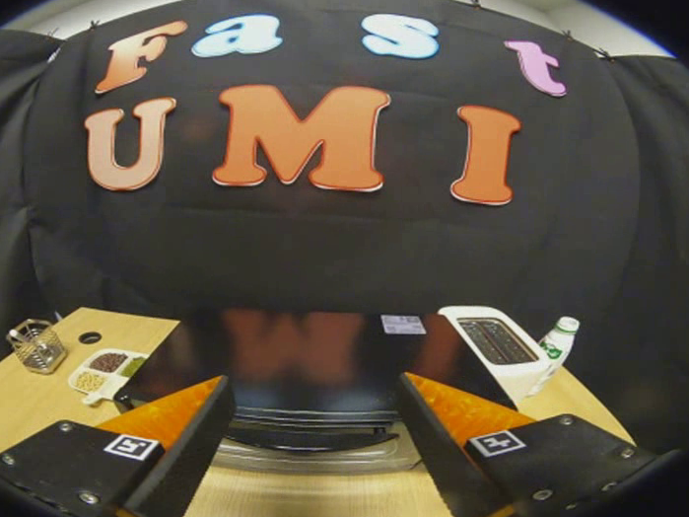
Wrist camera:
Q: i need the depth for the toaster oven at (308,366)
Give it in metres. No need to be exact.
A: around 0.32 metres
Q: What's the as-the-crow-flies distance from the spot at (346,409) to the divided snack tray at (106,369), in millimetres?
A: around 542 millimetres
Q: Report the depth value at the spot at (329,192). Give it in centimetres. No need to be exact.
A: around 77 centimetres
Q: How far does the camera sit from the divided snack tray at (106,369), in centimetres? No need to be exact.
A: around 48 centimetres
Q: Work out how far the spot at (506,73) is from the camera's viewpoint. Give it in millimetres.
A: around 670 millimetres
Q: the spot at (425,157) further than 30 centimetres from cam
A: yes
